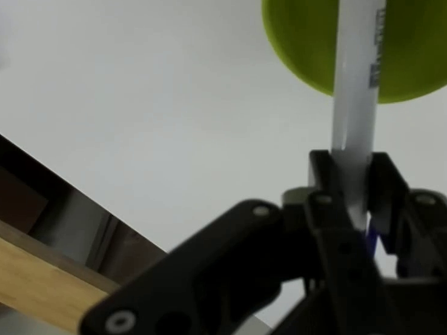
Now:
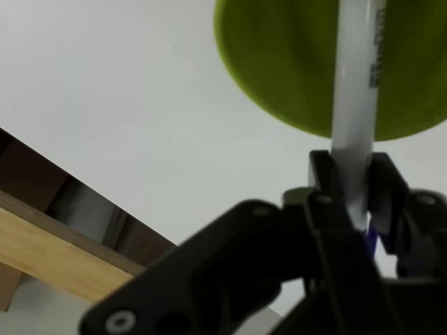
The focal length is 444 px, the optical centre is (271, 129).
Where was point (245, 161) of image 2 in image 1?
[251, 163]
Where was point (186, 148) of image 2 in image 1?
[194, 151]
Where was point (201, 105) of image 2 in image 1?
[213, 106]
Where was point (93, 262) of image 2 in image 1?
[78, 287]
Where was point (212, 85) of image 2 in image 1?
[225, 85]
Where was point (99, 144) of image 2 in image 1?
[105, 151]
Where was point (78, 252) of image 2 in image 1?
[63, 276]
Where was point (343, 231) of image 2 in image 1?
on the gripper
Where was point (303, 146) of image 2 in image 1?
[309, 144]
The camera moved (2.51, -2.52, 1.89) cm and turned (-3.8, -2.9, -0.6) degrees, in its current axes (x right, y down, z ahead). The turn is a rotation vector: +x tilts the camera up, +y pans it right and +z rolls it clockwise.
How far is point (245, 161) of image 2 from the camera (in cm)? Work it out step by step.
Match in image 1: (251, 163)
Lens distortion: small
Without the rotation = (251, 163) rotated by (3.8, 2.9, 0.6) degrees = (273, 133)
Shift in x = 273 - 245 = 28 px
Pixels from centre = 273 - 271 = 2 px
Depth = (focal length · move right - pixels from centre · move ahead) / shift = (444 · 2.51 - 2 · 1.89) / 28 = (1114.44 - 3.78) / 28 = 1110.66 / 28 = 39.7 cm
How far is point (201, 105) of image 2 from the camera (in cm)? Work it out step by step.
Match in image 1: (213, 106)
Lens distortion: small
Without the rotation = (213, 106) rotated by (3.8, 2.9, 0.6) degrees = (236, 76)
Shift in x = 236 - 201 = 35 px
Pixels from centre = 236 - 271 = -35 px
Depth = (focal length · move right - pixels from centre · move ahead) / shift = (444 · 2.51 - (-35) · 1.89) / 35 = (1114.44 - (-66.15)) / 35 = 1180.59 / 35 = 33.7 cm
